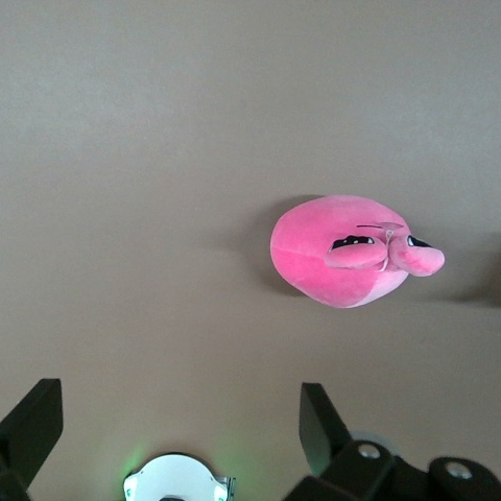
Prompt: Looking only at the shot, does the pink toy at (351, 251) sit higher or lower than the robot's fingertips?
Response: In the shot, the pink toy at (351, 251) appears higher than the robot's fingertips.

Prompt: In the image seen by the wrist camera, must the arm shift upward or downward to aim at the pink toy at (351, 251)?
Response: In the wrist camera frame, the gripper points at the pink toy at (351, 251) by going up.

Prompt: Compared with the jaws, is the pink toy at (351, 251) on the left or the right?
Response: The pink toy at (351, 251) lies to the gripper's right.

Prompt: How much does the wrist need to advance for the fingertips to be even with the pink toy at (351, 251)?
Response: The fingertips would draw level with the pink toy at (351, 251) after a forward move of 26.3cm.

